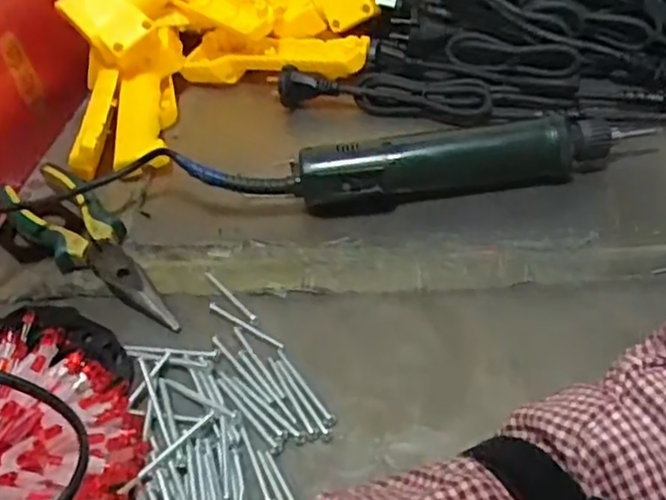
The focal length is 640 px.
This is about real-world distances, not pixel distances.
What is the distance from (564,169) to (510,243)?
0.077m

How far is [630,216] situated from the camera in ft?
1.310

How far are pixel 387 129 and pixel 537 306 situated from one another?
0.216 meters

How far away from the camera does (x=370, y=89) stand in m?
0.513

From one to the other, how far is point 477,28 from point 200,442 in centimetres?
39.3

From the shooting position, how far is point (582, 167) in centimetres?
43.1

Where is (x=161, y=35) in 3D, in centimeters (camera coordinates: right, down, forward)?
(-14.3, -18.0, 56.0)

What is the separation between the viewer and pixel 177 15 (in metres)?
0.584

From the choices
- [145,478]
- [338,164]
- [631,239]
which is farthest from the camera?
[338,164]

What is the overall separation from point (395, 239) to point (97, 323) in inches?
7.37

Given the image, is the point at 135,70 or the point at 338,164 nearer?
the point at 338,164

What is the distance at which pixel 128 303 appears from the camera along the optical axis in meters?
0.406

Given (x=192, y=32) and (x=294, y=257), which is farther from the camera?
(x=192, y=32)

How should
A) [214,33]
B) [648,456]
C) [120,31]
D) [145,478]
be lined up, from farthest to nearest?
[214,33] → [120,31] → [145,478] → [648,456]

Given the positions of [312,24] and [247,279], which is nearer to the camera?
[247,279]

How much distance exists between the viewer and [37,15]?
0.548 metres

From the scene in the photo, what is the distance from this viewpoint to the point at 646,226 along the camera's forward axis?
0.390m

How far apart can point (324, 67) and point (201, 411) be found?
0.314 m

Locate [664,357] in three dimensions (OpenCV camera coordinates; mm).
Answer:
(124, 40, 228)

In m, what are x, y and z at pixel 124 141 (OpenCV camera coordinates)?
(-0.158, -0.083, 0.508)

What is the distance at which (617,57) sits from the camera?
498mm

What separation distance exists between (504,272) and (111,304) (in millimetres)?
242

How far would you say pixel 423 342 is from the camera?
0.353m
